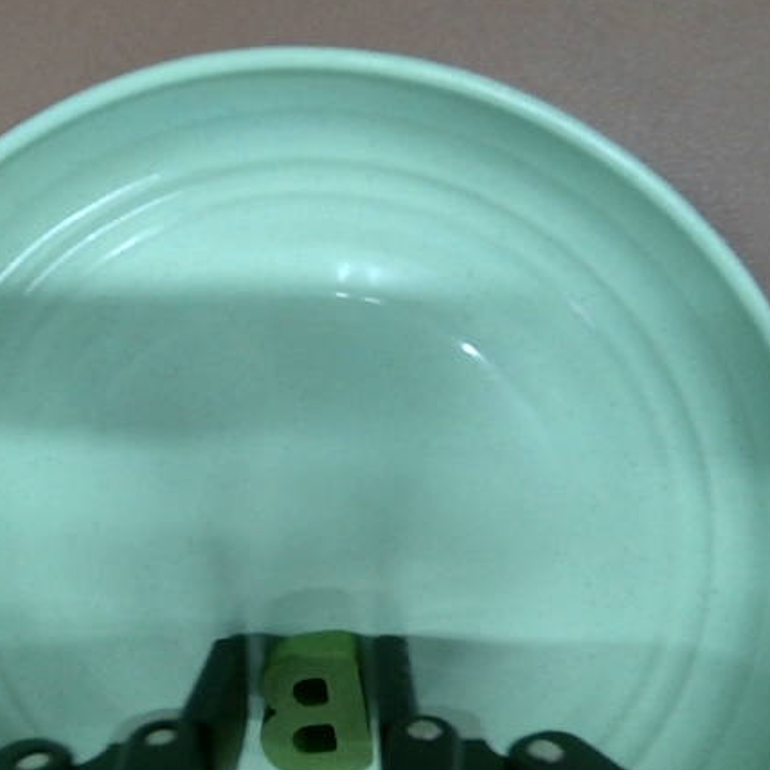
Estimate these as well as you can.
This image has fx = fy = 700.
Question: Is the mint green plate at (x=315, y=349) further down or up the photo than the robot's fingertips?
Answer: The mint green plate at (x=315, y=349) is further up in the photo.

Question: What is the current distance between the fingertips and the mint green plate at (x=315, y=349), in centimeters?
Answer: Measured at the fingertips, my distance to the mint green plate at (x=315, y=349) is 7.8 cm.

